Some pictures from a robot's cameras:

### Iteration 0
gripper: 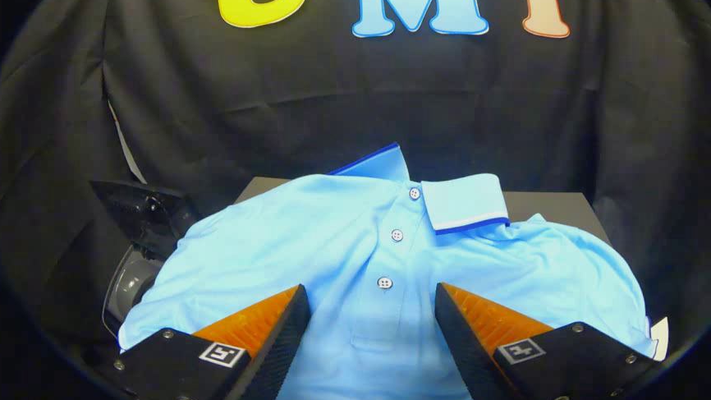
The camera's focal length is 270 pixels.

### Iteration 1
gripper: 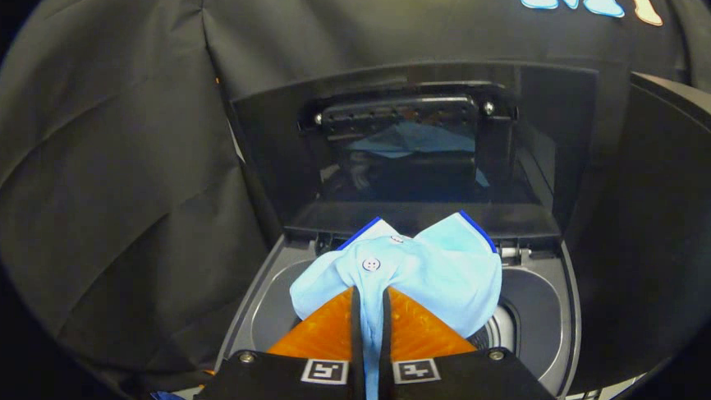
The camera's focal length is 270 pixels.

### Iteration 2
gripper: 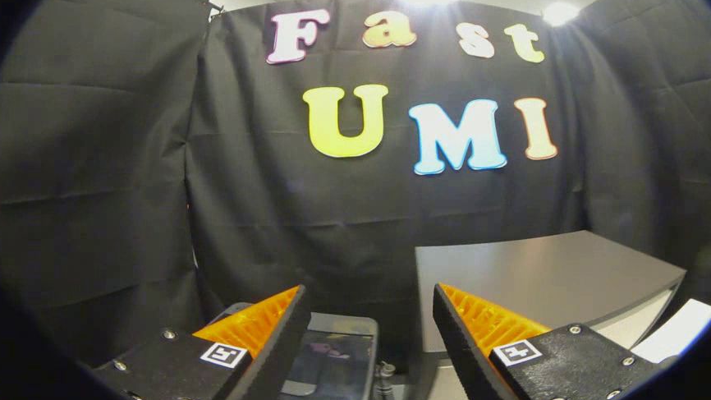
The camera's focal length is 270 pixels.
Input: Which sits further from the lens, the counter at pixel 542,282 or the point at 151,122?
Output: point at 151,122
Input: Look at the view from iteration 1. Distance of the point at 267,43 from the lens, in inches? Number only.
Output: 22.6
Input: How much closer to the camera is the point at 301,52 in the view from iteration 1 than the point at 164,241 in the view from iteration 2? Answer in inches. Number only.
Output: 6.3
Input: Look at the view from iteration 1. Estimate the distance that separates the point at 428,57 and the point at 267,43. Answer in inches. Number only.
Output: 17.3
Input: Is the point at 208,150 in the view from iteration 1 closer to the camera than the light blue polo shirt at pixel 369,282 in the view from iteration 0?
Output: no
